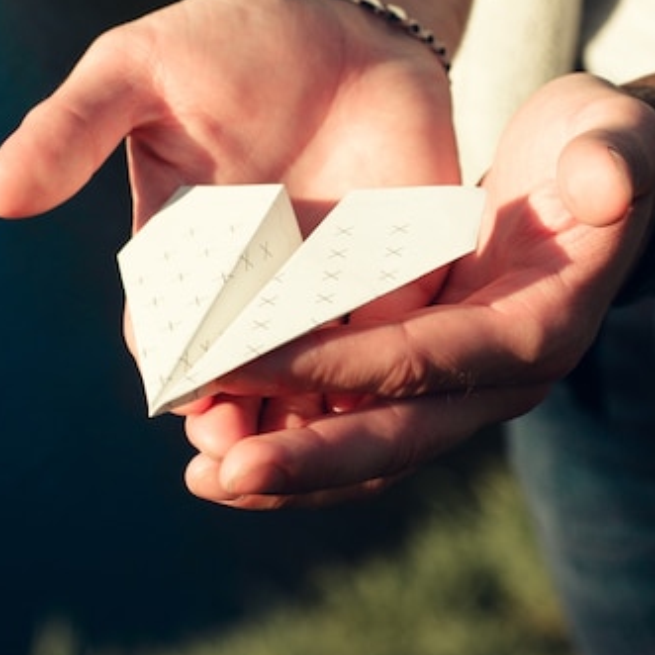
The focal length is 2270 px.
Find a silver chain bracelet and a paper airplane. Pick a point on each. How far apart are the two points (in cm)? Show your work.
Silver chain bracelet: pixel (367, 4), depth ≈ 77.8 cm
Paper airplane: pixel (272, 276), depth ≈ 70.4 cm
Offset in the image plane ≈ 9.8 cm
Depth offset = 77.8 − 70.4 = 7.4 cm
Total distance = √(offset in the image plane² + depth offset²) = √(9.8² + 7.4²) = 12.3 cm
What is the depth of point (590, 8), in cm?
89.1
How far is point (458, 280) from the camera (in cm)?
72.4
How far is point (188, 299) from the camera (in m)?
0.692
